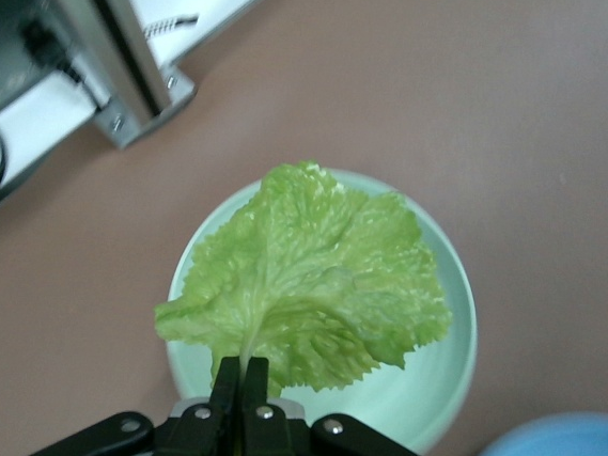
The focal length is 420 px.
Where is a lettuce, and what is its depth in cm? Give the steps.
Position in the image: (316, 283)
Opposite edges: (232, 217), (379, 364)
Span in pixels = √((379 − 232)² + (364 − 217)²) = 208 px
Real span ≈ 9.5 cm
Distance = focal length × real span ÷ span in pixels = 420 × 9.5 ÷ 208 = 19.2 cm
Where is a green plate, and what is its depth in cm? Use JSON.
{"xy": [411, 404], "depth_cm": 25.6}
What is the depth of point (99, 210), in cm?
32.4
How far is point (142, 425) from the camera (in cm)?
11.1
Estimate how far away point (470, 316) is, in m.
0.261
